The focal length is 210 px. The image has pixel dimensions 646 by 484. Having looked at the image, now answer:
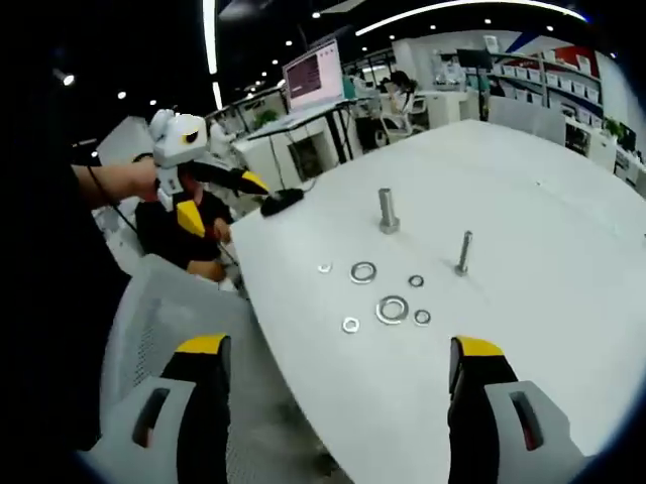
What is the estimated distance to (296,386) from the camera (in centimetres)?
18.0

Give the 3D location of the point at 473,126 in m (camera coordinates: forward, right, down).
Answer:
(0.672, 0.628, -0.527)

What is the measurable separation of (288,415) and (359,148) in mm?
2266

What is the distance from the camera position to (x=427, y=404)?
13.2cm

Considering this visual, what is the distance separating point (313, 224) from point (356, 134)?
1.974m

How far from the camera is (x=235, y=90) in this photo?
119.26 inches

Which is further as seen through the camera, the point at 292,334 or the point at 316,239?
the point at 316,239

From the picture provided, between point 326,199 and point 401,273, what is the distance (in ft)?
0.856

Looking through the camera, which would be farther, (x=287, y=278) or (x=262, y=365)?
(x=287, y=278)

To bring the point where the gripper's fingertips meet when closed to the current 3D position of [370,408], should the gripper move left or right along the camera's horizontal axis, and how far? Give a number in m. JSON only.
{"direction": "right", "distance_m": 0.031}

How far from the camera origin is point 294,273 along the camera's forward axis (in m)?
0.306

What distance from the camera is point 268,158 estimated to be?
1786mm

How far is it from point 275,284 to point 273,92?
4.214 meters

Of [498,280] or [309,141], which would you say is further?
[309,141]

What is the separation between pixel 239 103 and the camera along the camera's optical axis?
10.107ft

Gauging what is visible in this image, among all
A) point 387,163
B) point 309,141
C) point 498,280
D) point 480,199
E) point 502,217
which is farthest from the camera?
point 309,141

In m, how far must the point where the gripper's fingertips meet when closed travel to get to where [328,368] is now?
0.086

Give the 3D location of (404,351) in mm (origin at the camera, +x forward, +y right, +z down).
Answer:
(179, 71, 101)

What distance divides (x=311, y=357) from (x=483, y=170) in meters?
0.505

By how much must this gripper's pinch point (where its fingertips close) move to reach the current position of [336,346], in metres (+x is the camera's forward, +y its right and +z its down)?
(0.080, 0.002, 0.042)

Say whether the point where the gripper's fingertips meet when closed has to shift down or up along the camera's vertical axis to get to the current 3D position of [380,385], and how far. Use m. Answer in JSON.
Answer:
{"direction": "down", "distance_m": 0.064}

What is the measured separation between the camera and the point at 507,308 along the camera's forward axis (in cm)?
16.5

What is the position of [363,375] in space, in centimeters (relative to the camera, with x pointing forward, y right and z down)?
(17.3, 3.1, 12.1)

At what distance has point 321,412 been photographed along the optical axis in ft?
0.504

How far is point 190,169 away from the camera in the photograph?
24.3 centimetres

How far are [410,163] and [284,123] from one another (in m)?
0.406

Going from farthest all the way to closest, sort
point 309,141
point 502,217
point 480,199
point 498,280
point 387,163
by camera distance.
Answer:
1. point 309,141
2. point 387,163
3. point 480,199
4. point 502,217
5. point 498,280
